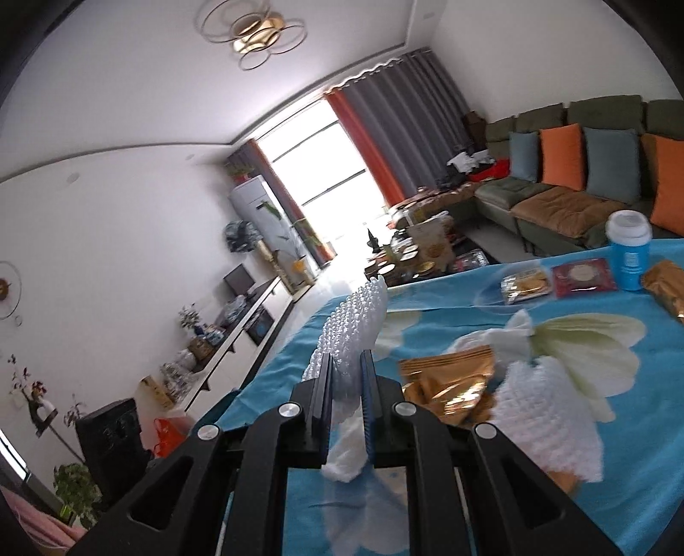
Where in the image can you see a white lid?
[628, 226]

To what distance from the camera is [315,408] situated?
81 mm

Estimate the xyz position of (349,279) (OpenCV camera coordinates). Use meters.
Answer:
(0.061, -0.200, 3.006)

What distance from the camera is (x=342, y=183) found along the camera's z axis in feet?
12.23

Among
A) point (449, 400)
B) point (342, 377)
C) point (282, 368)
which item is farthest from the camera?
point (282, 368)

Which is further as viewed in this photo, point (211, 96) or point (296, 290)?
point (296, 290)

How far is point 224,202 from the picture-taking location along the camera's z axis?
327.0cm

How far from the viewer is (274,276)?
3258mm

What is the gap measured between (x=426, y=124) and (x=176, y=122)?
309.2cm

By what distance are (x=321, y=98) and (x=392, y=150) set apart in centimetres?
133.8

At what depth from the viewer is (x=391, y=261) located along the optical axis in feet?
4.19

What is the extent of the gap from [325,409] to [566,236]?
1286 millimetres

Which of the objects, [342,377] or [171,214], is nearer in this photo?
[342,377]

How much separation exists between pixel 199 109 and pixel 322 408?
2902mm

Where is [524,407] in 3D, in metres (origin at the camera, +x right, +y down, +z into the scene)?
(0.115, 0.071, 0.128)

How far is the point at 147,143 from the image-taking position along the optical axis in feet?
5.50

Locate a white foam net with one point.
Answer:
[353, 327]

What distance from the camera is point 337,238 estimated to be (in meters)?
4.13

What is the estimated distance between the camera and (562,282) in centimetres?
23.3
